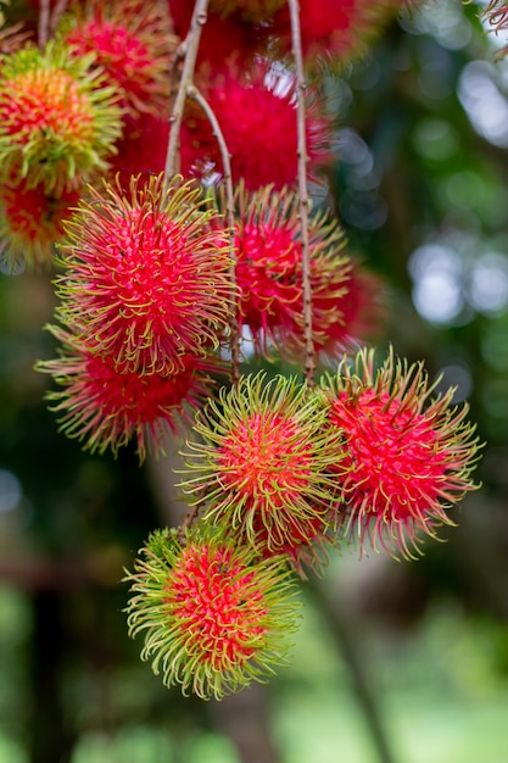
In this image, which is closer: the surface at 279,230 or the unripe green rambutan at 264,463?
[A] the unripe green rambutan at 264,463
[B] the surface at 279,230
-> [A] the unripe green rambutan at 264,463
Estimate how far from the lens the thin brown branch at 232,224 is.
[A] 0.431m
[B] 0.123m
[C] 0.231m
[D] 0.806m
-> [A] 0.431m
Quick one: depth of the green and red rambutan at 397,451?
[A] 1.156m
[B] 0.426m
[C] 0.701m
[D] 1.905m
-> [B] 0.426m
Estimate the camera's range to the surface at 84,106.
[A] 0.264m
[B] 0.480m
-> [B] 0.480m
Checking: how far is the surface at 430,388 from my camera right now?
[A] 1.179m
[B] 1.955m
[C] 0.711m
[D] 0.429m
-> [D] 0.429m
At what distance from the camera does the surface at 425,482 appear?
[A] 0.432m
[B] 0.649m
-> [A] 0.432m
